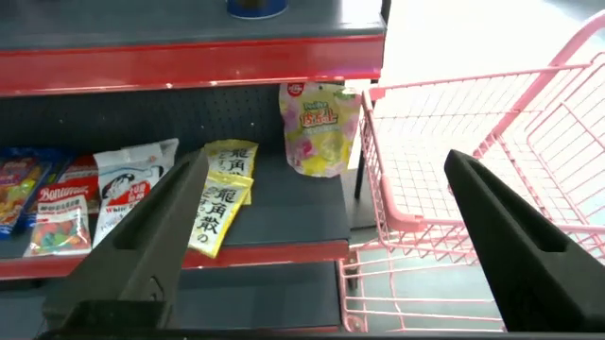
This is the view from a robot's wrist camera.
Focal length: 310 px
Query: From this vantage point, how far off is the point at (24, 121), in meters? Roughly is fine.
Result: 0.73 meters
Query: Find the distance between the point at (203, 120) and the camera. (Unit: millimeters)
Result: 741 millimeters
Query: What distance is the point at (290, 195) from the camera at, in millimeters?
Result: 694 millimeters
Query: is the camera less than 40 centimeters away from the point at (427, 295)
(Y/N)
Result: N
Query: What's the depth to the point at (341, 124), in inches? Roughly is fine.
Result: 26 inches
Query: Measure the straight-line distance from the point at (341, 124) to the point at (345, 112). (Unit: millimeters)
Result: 25 millimeters
